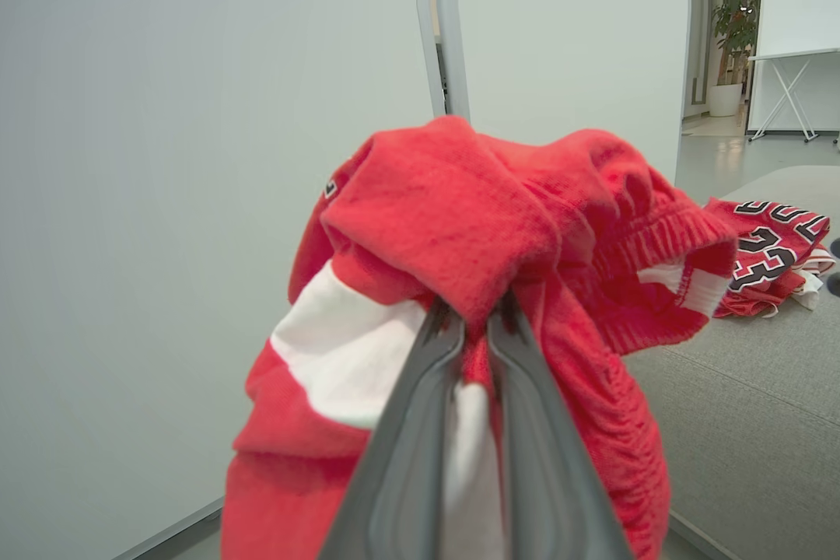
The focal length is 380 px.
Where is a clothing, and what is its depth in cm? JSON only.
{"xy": [782, 230], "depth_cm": 42.7}
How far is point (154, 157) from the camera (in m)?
0.475
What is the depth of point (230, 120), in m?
0.518
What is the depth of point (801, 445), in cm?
34.8
